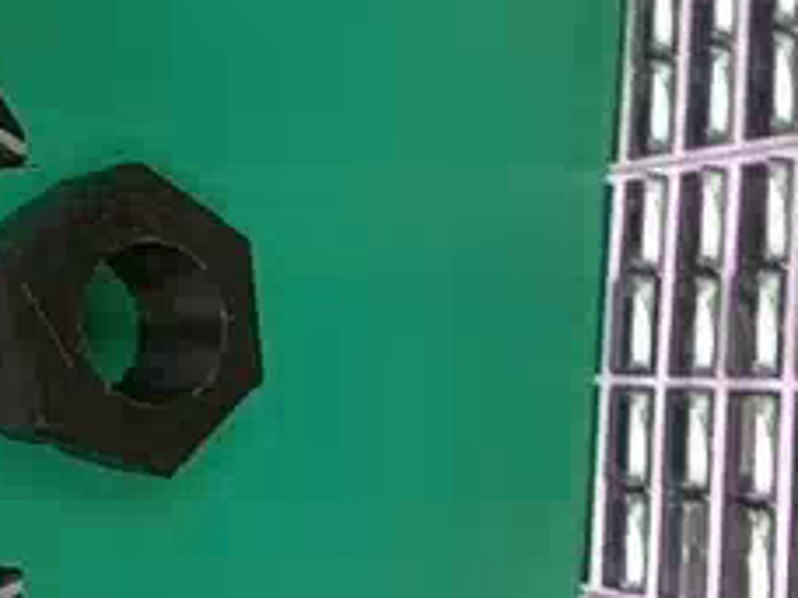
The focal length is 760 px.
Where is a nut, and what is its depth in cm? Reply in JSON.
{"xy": [22, 337], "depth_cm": 20.4}
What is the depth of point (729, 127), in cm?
54.3
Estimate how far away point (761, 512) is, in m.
0.498
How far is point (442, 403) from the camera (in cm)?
42.7
